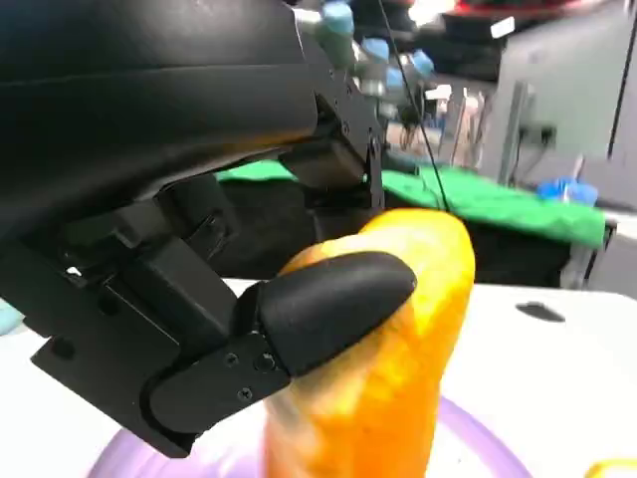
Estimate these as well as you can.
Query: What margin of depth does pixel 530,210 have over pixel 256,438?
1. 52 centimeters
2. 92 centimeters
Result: 1.
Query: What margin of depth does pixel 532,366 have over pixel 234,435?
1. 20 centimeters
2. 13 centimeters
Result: 2.
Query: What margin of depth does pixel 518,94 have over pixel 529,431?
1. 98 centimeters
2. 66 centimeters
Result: 1.
